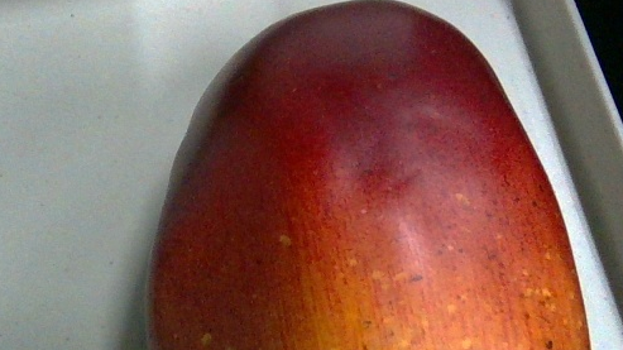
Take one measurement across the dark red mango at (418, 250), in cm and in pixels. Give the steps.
Real span ≈ 5.4 cm
Edges: (153, 254), (569, 249)
Span in the image = √((569 - 153)² + (254 - 249)²) = 416 px
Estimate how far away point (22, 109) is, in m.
0.119
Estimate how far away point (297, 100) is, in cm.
6.6
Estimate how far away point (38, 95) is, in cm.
12.0
